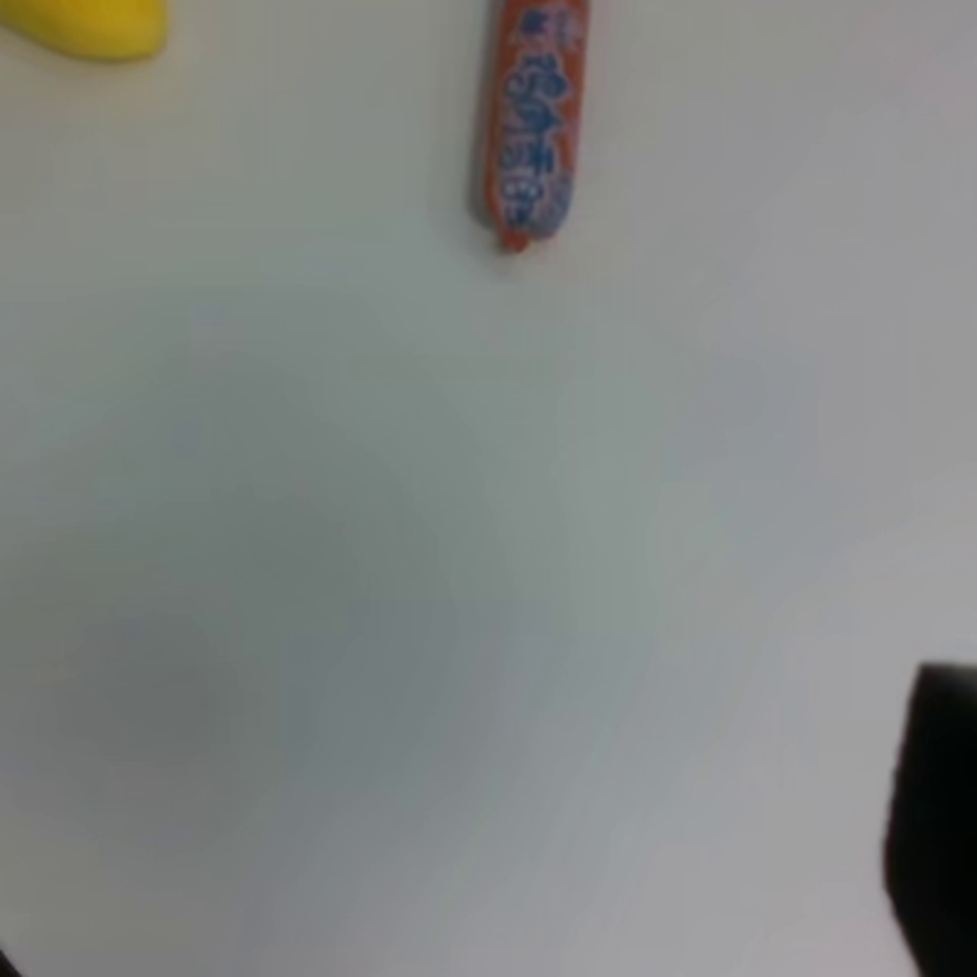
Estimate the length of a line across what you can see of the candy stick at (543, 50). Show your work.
True size ≈ 2.6 cm
Opposite edges: (494, 46), (585, 54)
Apparent size = √((585 − 494)² + (54 − 46)²) = 91 px
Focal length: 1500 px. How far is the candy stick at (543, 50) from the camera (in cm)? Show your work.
Distance = focal length × true size ÷ apparent size = 1500 × 2.6 ÷ 91 = 42.9 cm
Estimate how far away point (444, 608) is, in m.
0.383
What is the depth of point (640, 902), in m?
0.352
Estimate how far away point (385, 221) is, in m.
0.435
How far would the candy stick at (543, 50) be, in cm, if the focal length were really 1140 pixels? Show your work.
Distance = focal length × true size ÷ apparent size = 1140 × 2.6 ÷ 91 = 32.6 cm
